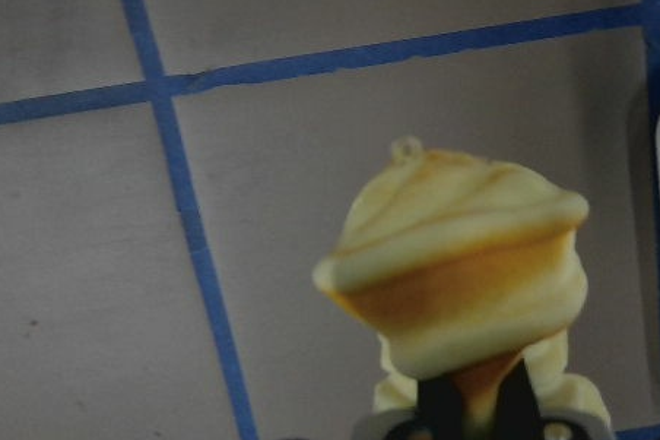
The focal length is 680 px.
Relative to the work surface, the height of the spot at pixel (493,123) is 0.0 cm.
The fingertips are 18.3 cm off the work surface.
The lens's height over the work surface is 32.1 cm.
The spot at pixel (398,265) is 19.0 cm above the work surface.
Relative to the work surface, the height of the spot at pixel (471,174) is 17.7 cm.
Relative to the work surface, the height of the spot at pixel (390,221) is 18.2 cm.
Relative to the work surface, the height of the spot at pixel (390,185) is 17.5 cm.
